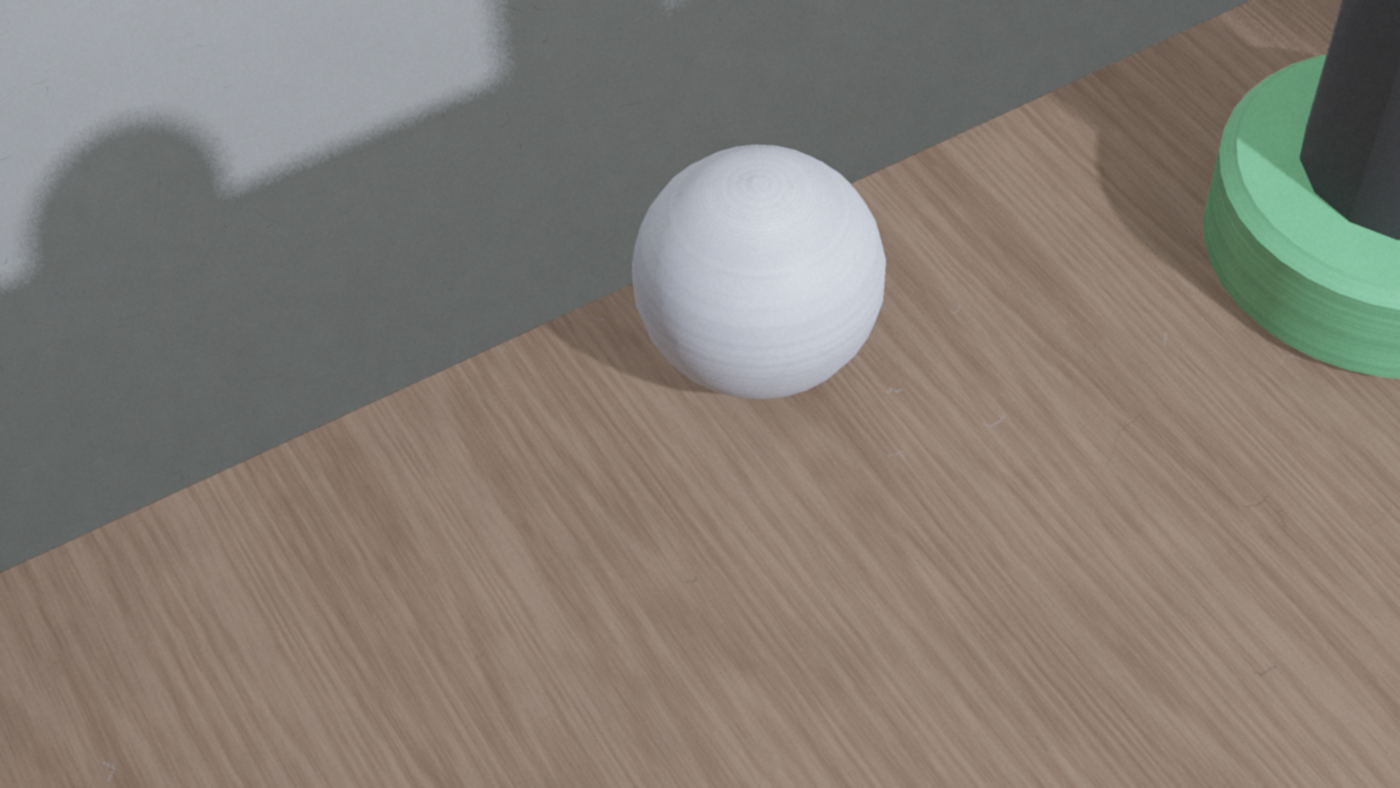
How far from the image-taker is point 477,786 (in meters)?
0.50

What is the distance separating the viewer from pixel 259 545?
547 mm

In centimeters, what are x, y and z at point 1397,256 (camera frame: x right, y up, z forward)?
(18.3, 3.6, 55.7)

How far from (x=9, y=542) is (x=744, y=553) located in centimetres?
61.1

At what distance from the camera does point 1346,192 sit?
56.0 centimetres

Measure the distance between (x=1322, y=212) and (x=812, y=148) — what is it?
61.9 cm

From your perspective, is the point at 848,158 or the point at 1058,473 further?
the point at 848,158

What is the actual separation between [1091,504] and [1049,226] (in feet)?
0.33

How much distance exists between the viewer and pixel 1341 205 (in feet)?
1.85

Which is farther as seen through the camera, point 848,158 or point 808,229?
point 848,158

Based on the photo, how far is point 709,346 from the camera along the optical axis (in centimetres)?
53.5

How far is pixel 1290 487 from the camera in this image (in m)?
0.55

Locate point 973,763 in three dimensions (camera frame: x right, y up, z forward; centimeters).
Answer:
(6.5, -8.8, 50.4)

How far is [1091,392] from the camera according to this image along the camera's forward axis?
22.61 inches

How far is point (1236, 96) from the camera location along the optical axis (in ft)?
2.12

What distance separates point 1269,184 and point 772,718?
7.94 inches

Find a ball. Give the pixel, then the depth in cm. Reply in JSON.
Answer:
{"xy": [758, 272], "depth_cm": 52.5}

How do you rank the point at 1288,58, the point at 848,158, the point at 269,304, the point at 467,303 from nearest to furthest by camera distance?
the point at 1288,58
the point at 269,304
the point at 467,303
the point at 848,158
